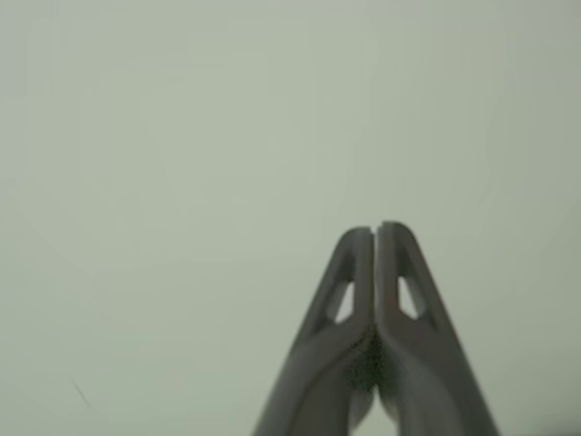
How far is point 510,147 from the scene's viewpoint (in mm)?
594

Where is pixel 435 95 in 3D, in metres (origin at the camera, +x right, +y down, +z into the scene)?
(0.137, -0.116, 0.564)

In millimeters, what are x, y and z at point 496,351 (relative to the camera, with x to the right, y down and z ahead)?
(266, 172, 763)

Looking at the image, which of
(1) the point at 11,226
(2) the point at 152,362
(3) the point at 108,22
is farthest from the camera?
(2) the point at 152,362

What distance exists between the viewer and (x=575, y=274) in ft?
2.262

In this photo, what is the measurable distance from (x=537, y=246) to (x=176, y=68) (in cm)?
42.9

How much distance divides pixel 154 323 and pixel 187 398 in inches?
5.44

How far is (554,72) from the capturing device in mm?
548

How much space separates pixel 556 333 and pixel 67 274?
59.1cm

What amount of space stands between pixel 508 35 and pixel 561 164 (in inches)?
6.20

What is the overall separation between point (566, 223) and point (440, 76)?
0.771ft

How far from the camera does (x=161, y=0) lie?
0.518 m

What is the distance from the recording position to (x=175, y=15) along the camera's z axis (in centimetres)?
52.5

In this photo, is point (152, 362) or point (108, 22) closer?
point (108, 22)

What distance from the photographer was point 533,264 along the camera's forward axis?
0.681 m

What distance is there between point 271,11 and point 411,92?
148 millimetres

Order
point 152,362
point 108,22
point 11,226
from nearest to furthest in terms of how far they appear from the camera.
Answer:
1. point 108,22
2. point 11,226
3. point 152,362

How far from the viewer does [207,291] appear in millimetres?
706

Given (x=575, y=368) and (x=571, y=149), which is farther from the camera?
(x=575, y=368)

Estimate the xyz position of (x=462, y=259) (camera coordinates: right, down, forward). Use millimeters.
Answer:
(195, 46, 677)

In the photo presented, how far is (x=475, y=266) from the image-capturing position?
0.683m

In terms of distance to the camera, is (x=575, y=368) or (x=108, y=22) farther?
(x=575, y=368)

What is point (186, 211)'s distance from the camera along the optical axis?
0.642 meters
